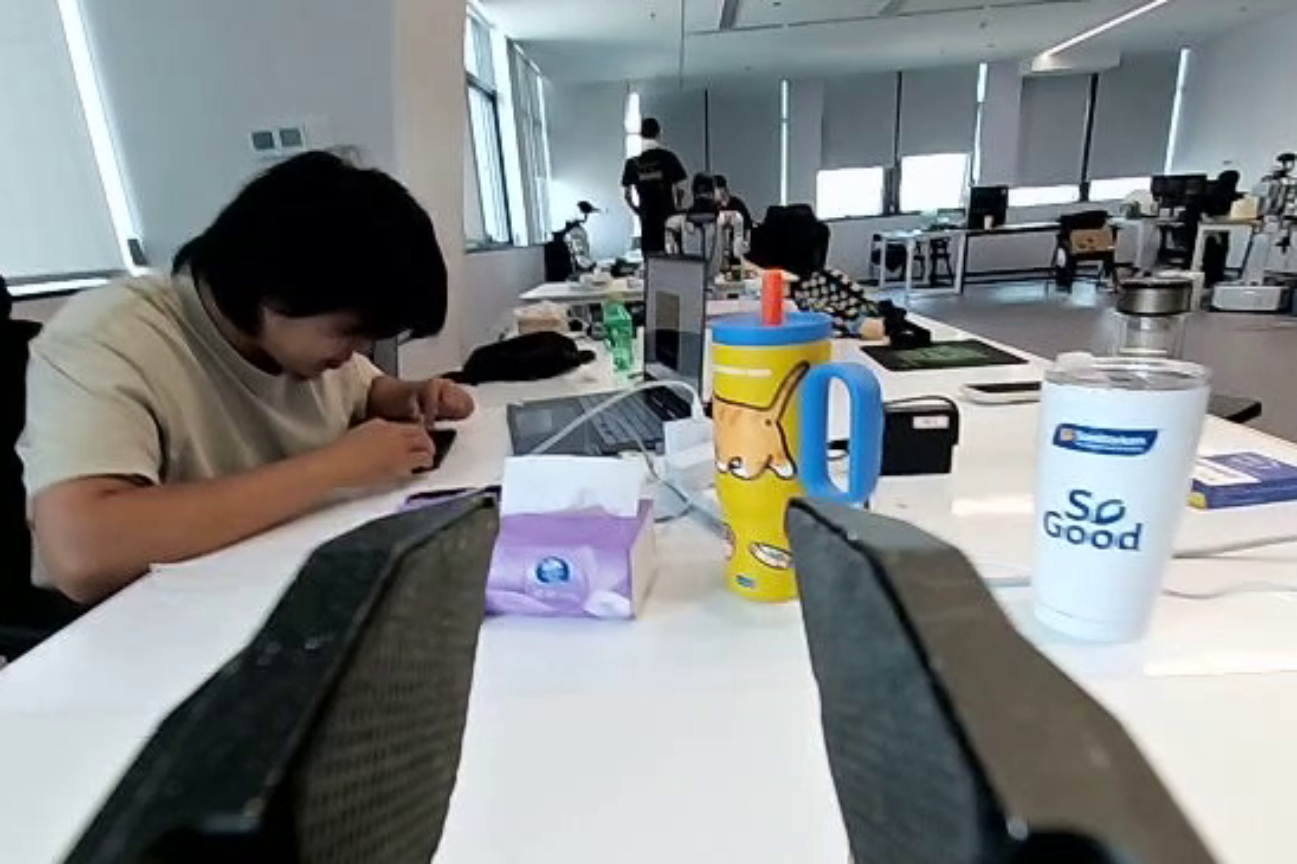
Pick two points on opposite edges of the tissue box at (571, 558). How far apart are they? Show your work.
True size ≈ 7.5 cm
Endpoints: (571, 512), (571, 616)
Size in the image = 616 - 512 = 104 px
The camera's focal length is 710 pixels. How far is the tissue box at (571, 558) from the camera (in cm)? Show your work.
Distance from the camera = focal length * true size / size in the image = 710 * 7.5 / 104 = 51.2 cm
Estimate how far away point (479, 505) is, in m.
0.091
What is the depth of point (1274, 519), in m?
0.593
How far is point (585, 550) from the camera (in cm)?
50.1
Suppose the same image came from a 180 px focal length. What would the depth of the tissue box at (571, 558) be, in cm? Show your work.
Distance from the camera = focal length * true size / size in the image = 180 * 7.5 / 104 = 13.0 cm
